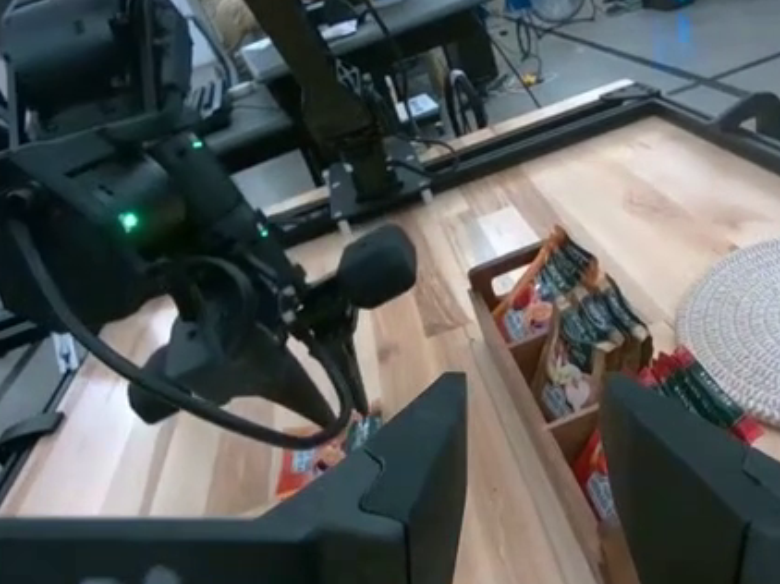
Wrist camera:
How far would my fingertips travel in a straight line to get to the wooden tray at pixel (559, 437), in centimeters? That's about 21.8 cm.
